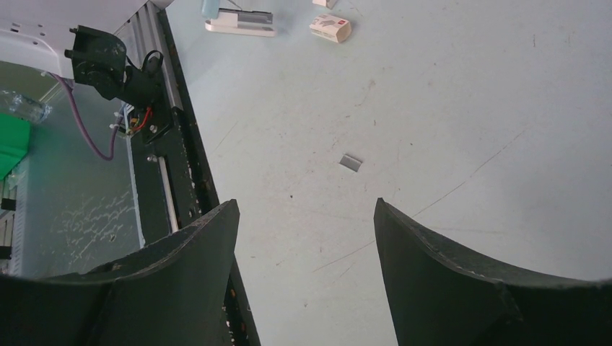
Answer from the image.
The distance between the lens and the spot at pixel column 55, row 223 is 24.4 inches.
The distance separating the spot at pixel column 195, row 238 and the spot at pixel column 46, row 78 is roughly 39.4 inches.
The spot at pixel column 155, row 284 appears at a camera distance of 2.7 inches.
The depth of the spot at pixel column 195, row 238 is 3.8 inches.
